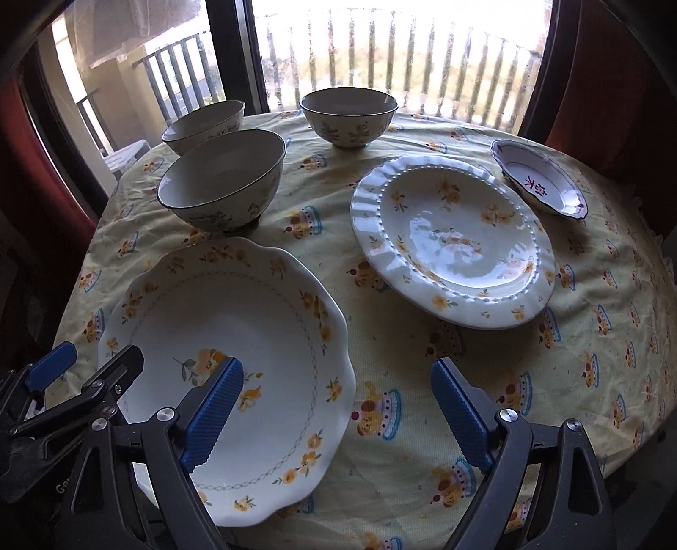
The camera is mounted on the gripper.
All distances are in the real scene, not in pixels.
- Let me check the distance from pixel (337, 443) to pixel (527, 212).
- 27.7 cm
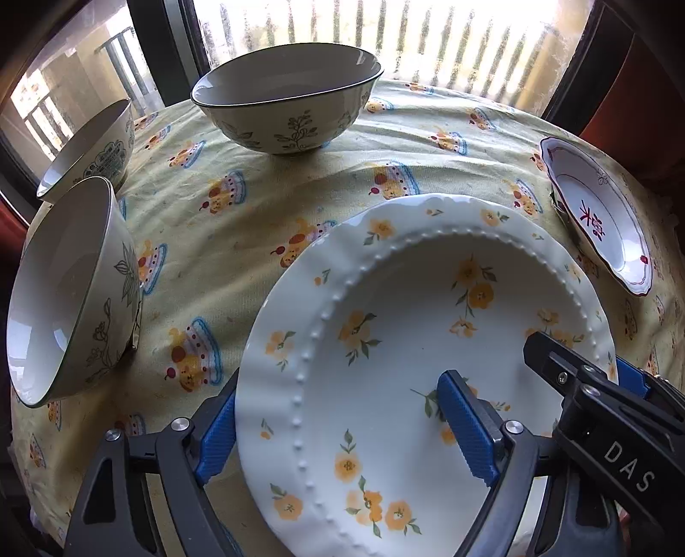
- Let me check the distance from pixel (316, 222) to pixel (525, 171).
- 20.0 cm
